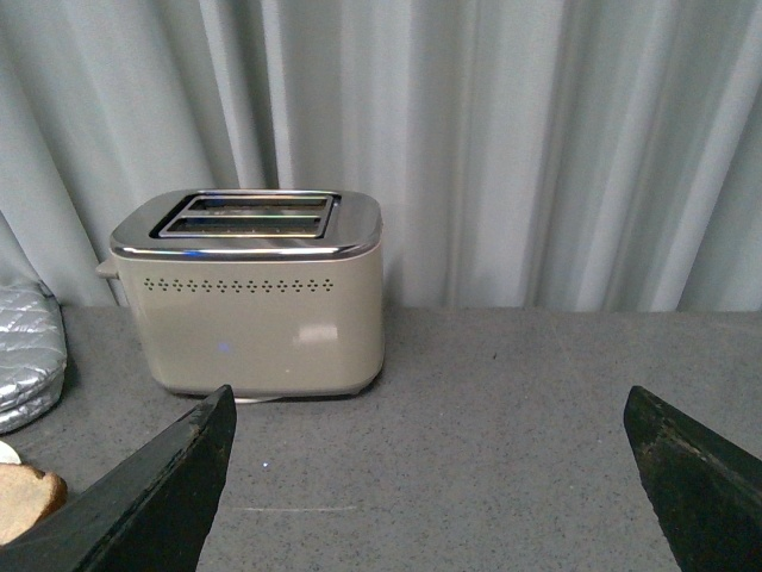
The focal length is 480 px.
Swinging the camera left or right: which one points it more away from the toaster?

right

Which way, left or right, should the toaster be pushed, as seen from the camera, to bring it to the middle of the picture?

right

